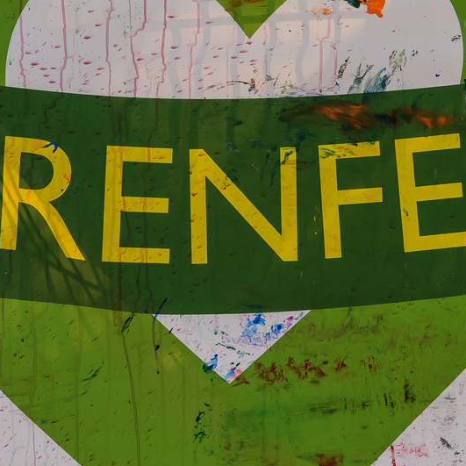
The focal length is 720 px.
Q: length the yellow painted letter at (35, 194) please
(A) 0.217 m
(B) 0.067 m
(C) 0.390 m
(D) 0.120 m
A: (D)
